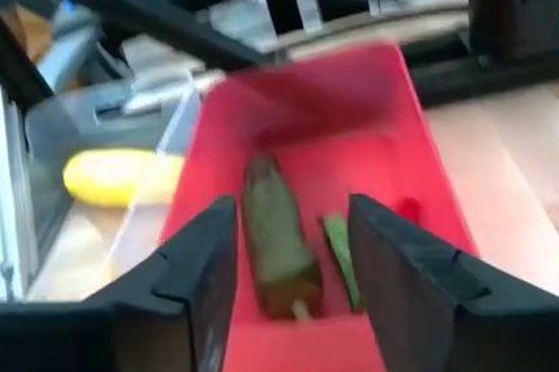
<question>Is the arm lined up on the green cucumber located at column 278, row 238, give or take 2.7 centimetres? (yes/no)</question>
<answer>No</answer>
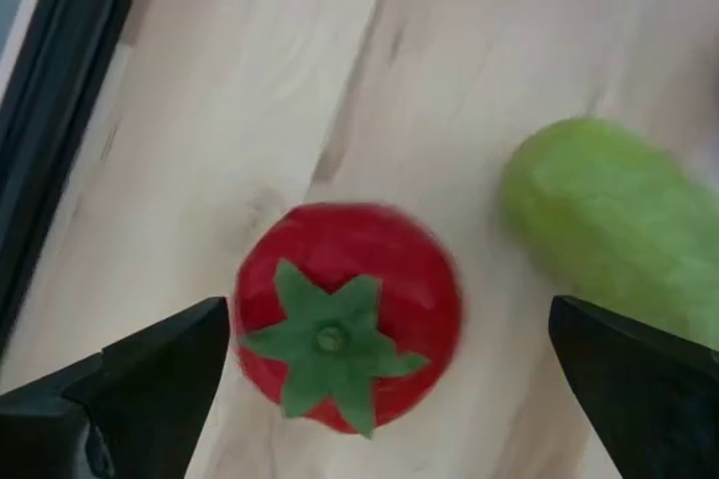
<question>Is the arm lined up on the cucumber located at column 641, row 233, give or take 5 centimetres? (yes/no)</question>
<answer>No</answer>
